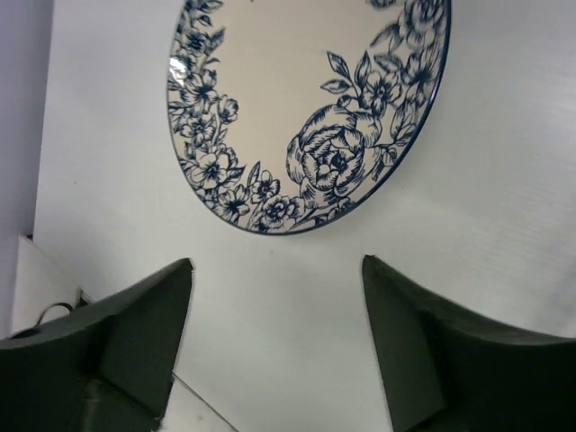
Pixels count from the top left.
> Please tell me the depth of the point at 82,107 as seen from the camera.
approx. 0.443 meters
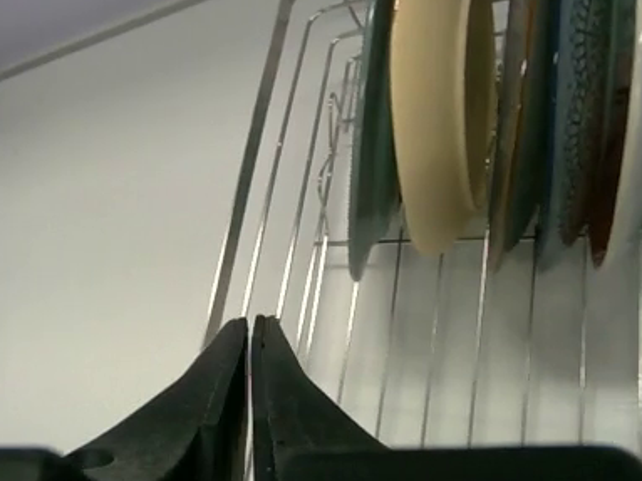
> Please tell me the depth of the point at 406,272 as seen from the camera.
approx. 0.472 meters
